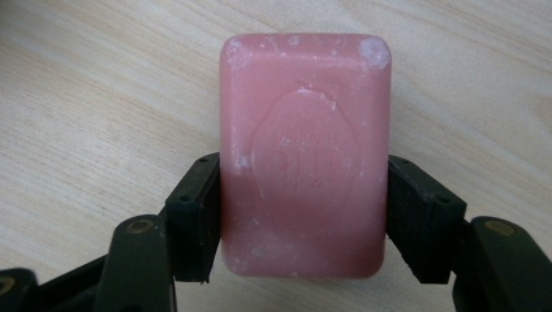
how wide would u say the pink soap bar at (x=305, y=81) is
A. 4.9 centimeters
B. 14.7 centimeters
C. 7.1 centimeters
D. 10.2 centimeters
A
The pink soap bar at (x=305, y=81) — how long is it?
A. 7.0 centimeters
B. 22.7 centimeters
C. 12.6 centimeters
A
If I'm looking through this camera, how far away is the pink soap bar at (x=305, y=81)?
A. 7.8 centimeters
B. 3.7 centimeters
A
